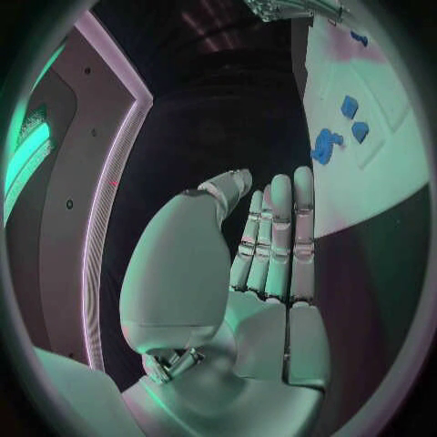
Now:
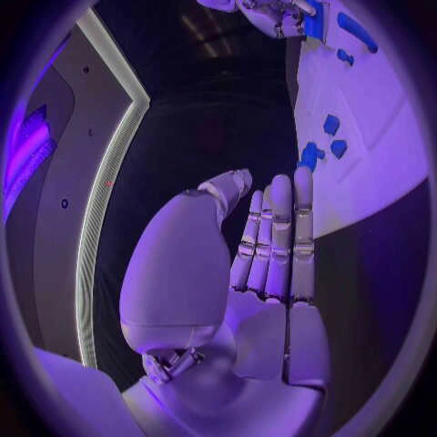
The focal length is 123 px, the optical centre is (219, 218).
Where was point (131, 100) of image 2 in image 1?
[134, 99]
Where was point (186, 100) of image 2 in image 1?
[189, 96]
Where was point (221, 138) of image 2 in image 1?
[226, 132]
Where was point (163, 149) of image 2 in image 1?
[167, 146]
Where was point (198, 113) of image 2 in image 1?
[202, 108]
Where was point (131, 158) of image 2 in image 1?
[135, 157]
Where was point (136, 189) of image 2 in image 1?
[140, 188]
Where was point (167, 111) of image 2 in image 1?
[170, 108]
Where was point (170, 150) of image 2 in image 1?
[175, 147]
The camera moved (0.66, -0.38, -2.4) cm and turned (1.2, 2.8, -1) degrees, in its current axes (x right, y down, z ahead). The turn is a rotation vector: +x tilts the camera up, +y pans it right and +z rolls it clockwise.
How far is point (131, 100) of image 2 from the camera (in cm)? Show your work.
Same point in image 1: (134, 99)
Lens distortion: too large to triangulate
Estimated depth ≈ 141.6 cm
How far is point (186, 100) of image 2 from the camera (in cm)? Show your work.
Same point in image 1: (189, 96)
Lens distortion: too large to triangulate
Estimated depth ≈ 118.0 cm
